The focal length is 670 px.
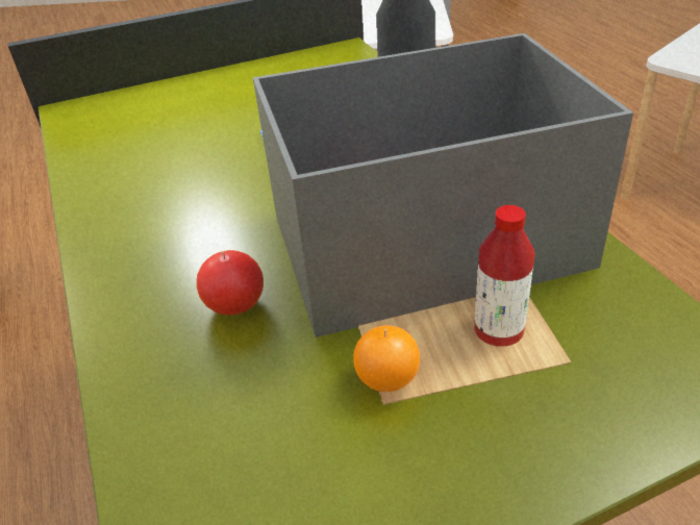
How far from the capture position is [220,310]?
803mm

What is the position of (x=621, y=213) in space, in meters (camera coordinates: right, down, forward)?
(0.852, -0.156, 2.061)

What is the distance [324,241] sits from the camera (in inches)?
27.96

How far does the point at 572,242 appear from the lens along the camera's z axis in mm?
811

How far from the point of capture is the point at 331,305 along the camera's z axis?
2.523ft

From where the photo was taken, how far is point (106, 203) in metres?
1.05

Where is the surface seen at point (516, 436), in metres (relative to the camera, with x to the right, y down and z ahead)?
(0.167, 0.175, 0.663)

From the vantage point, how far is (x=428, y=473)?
0.64 metres

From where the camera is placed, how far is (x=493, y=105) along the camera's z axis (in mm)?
963

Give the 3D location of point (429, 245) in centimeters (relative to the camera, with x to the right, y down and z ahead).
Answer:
(9.1, -2.0, 75.3)

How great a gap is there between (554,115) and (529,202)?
183mm

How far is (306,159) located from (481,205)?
11.77 inches

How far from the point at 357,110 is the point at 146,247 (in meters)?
0.36

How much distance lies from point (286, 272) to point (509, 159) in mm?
337

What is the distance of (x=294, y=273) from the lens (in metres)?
0.89

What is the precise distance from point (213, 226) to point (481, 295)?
0.44 m

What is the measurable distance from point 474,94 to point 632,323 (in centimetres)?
38.8

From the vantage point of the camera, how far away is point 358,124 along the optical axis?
0.93 meters
